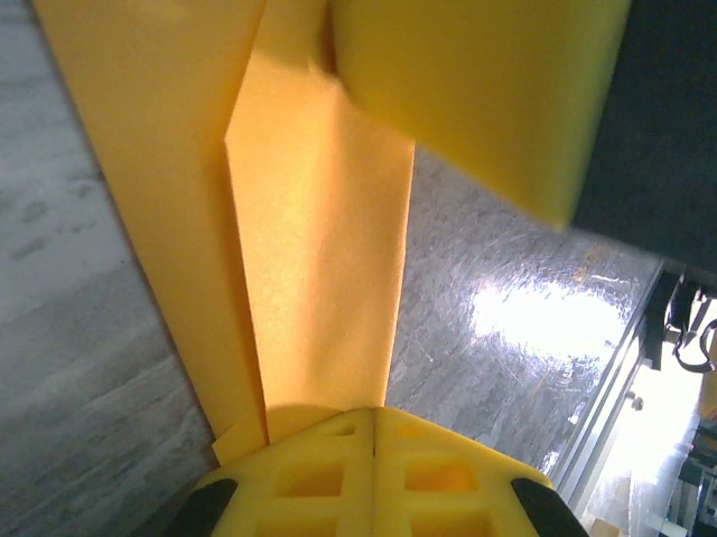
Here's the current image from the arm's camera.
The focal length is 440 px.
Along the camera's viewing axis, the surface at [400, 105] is 5.9 centimeters out.
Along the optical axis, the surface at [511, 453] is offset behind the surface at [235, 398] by 9.2 centimeters.
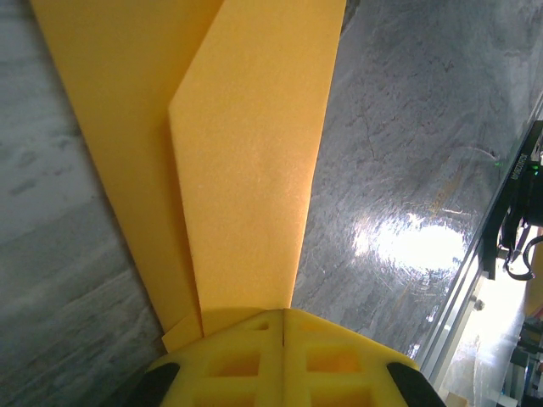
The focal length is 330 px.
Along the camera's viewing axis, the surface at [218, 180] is 6.7 centimeters out.
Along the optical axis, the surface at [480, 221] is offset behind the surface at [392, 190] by 12.8 centimeters.
